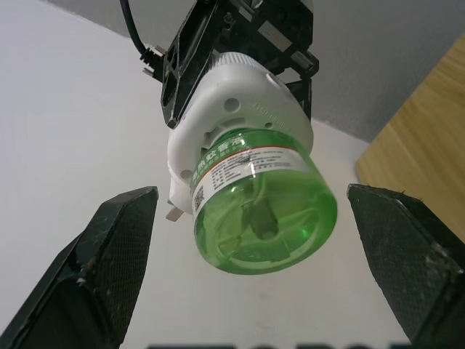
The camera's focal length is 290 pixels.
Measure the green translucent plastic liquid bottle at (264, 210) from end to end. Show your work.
Real span ≈ 5.5 cm
Opposite edges: (257, 129), (270, 271)
Apparent span = √((270 − 257)² + (271 − 129)²) = 143 px
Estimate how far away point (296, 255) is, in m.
0.108
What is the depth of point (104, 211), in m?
0.073
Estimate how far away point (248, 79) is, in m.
0.109
